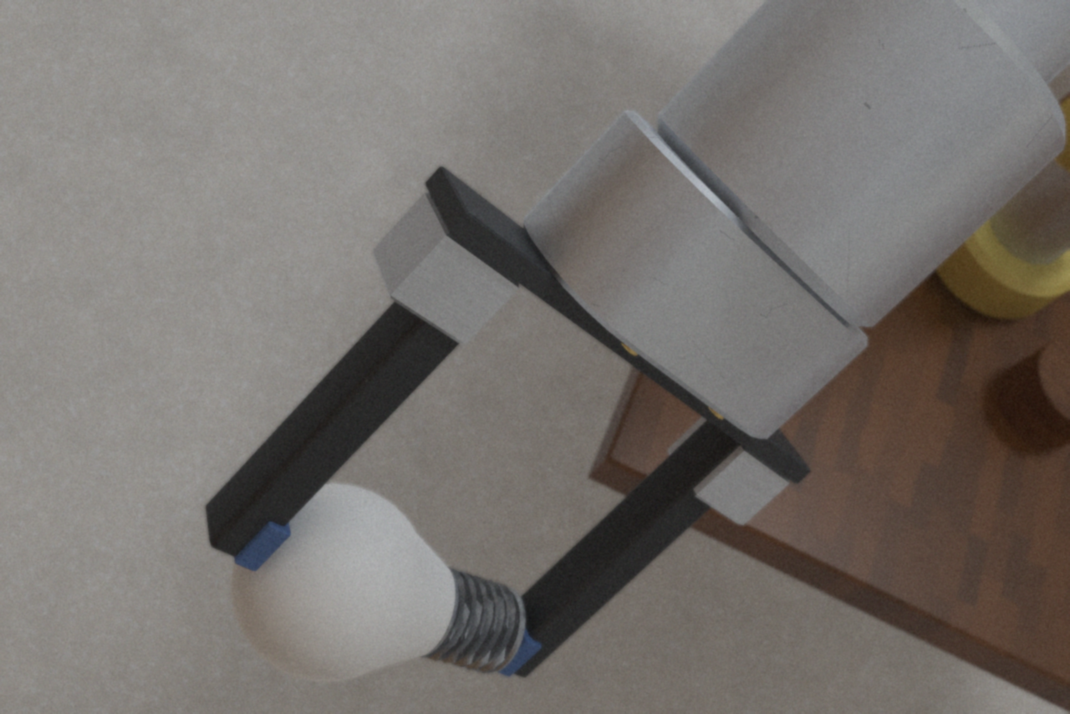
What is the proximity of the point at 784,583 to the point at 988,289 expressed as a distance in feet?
2.536

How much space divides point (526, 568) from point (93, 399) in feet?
1.605

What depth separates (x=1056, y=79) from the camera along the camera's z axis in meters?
0.662

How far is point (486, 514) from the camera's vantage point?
123.5cm

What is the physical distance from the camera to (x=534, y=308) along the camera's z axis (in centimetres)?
135.3

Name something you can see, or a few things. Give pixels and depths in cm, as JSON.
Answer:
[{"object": "bulb", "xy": [369, 596], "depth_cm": 27.0}]

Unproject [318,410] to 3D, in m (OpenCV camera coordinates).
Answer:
(-0.049, 0.012, 0.257)

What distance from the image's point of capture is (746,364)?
258mm

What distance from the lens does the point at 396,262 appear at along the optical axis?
0.788 ft

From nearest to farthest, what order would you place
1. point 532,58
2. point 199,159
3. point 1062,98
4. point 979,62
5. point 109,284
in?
point 979,62 → point 1062,98 → point 109,284 → point 199,159 → point 532,58

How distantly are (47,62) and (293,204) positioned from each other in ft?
1.080

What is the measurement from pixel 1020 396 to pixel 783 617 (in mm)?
764

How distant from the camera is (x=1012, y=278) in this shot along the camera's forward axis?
572 millimetres

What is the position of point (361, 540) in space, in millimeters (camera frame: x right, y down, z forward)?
(-42, 44, 273)

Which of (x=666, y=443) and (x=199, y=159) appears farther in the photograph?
(x=199, y=159)

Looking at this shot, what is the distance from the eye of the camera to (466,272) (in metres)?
0.238

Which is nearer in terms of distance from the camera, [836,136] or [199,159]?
[836,136]

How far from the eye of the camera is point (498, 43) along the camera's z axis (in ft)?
4.914
